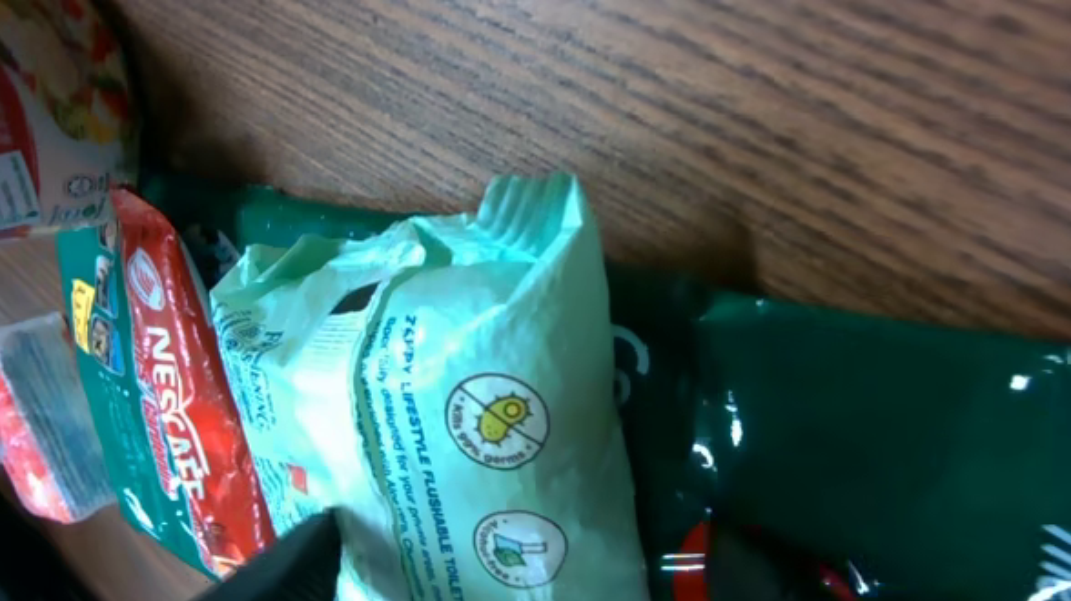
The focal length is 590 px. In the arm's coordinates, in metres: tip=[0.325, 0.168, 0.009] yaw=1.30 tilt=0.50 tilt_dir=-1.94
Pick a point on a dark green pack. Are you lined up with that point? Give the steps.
Dark green pack: at (893, 454)
Going straight down, the gripper lands at: (521, 542)
Offset right in the picture ≈ 0.047 m
Offset up in the picture ≈ 0.024 m
Picture right, in the arm's axes = (cos(yaw), sin(yaw)) = (cos(1.30), sin(1.30)) = (0.267, 0.964)
Picture up, in the arm's axes = (-sin(yaw), cos(yaw)) = (-0.964, 0.267)
Move = offset right × picture right + offset up × picture up = 0.047 × (0.267, 0.964) + 0.024 × (-0.964, 0.267) = (-0.011, 0.052) m
Target = tip + move = (0.325, 0.168) + (-0.011, 0.052) = (0.314, 0.220) m
Distance to move = √((-0.011)² + 0.052²) = 0.053 m
Lined up (within 0.02 m)? 0.053 ≥ 0.02, so no
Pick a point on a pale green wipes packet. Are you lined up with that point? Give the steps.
Pale green wipes packet: at (474, 454)
Going straight down, the gripper lands at: (521, 542)
Offset right in the picture ≈ 0.001 m
Offset up in the picture ≈ 0.026 m
Picture right, in the arm's axes = (cos(yaw), sin(yaw)) = (cos(1.30), sin(1.30)) = (0.267, 0.964)
Picture up, in the arm's axes = (-sin(yaw), cos(yaw)) = (-0.964, 0.267)
Move = offset right × picture right + offset up × picture up = 0.001 × (0.267, 0.964) + 0.026 × (-0.964, 0.267) = (-0.025, 0.008) m
Target = tip + move = (0.325, 0.168) + (-0.025, 0.008) = (0.300, 0.176) m
Distance to move = √((-0.025)² + 0.008²) = 0.026 m
Lined up (within 0.02 m)? 0.026 ≥ 0.02, so no
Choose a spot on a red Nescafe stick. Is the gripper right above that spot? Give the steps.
Red Nescafe stick: at (175, 419)
Going straight down, the gripper lands at: (521, 542)
Offset right in the picture ≈ -0.102 m
Offset up in the picture ≈ -0.009 m (measured in the arm's xy plane; from this camera angle, the point appears above the landing spot)
Picture right, in the arm's axes = (cos(yaw), sin(yaw)) = (cos(1.30), sin(1.30)) = (0.267, 0.964)
Picture up, in the arm's axes = (-sin(yaw), cos(yaw)) = (-0.964, 0.267)
Move = offset right × picture right + offset up × picture up = -0.102 × (0.267, 0.964) + (-0.009) × (-0.964, 0.267) = (-0.019, -0.101) m
Target = tip + move = (0.325, 0.168) + (-0.019, -0.101) = (0.306, 0.067) m
Distance to move = √((-0.019)² + (-0.101)²) = 0.103 m
Lined up (within 0.02 m)? 0.103 ≥ 0.02, so no
